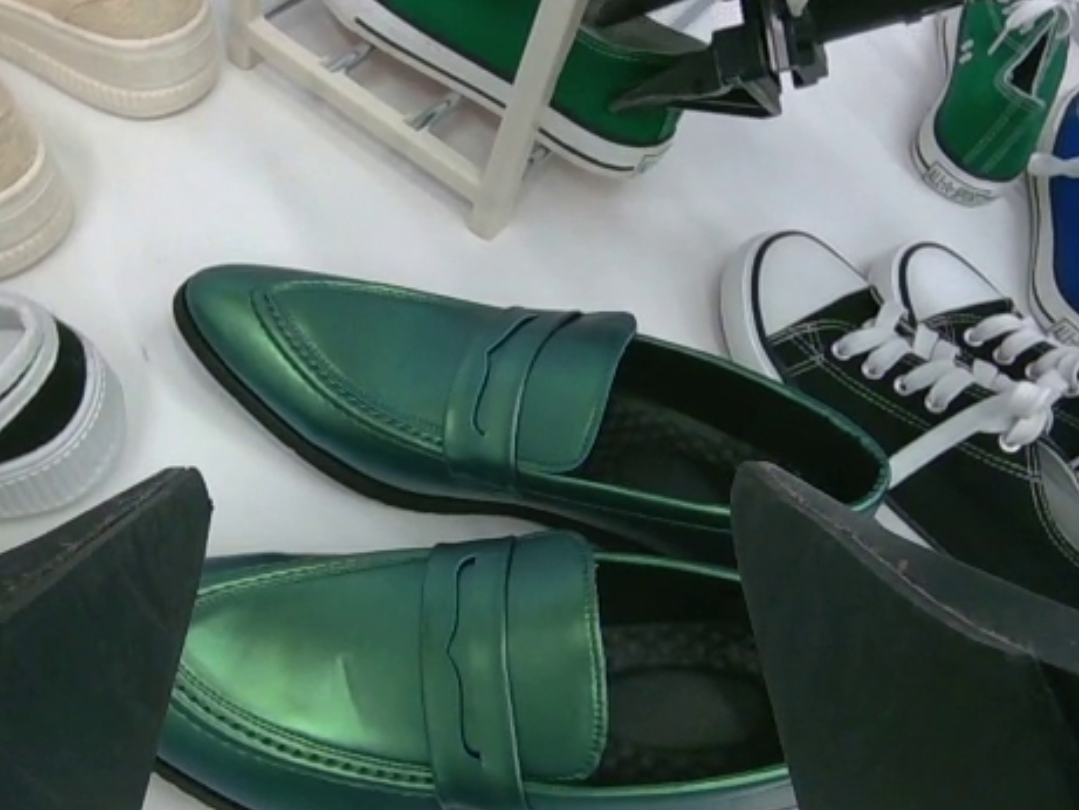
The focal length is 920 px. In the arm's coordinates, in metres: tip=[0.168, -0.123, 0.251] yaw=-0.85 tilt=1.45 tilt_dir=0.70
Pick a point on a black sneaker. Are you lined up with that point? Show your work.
Black sneaker: at (988, 488)
Where the gripper would land if lowered straight down: (358, 726)
Gap right in the picture: about 0.270 m
Gap up in the picture: about 0.112 m
Picture right, in the arm's axes = (cos(yaw), sin(yaw)) = (cos(-0.85), sin(-0.85)) = (0.660, -0.751)
Picture up, in the arm's axes = (-sin(yaw), cos(yaw)) = (0.751, 0.660)
Move = gap right * picture right + gap up * picture up = 0.270 * (0.660, -0.751) + 0.112 * (0.751, 0.660) = (0.262, -0.129) m
Goal = tip + move = (0.168, -0.123) + (0.262, -0.129) = (0.430, -0.252) m
Distance to move = sqrt(0.262^2 + (-0.129)^2) = 0.292 m
Lined up (within 0.02 m)? 0.292 >= 0.02, so no
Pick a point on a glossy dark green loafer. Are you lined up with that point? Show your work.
Glossy dark green loafer: at (555, 417)
Where the gripper would land if lowered straight down: (358, 726)
Gap right in the picture: about 0.062 m
Gap up in the picture: about 0.105 m
Picture right, in the arm's axes = (cos(yaw), sin(yaw)) = (cos(-0.85), sin(-0.85)) = (0.660, -0.751)
Picture up, in the arm's axes = (-sin(yaw), cos(yaw)) = (0.751, 0.660)
Move = gap right * picture right + gap up * picture up = 0.062 * (0.660, -0.751) + 0.105 * (0.751, 0.660) = (0.120, 0.023) m
Goal = tip + move = (0.168, -0.123) + (0.120, 0.023) = (0.288, -0.100) m
Distance to move = sqrt(0.120^2 + 0.023^2) = 0.122 m
Lined up (within 0.02 m)? 0.122 >= 0.02, so no
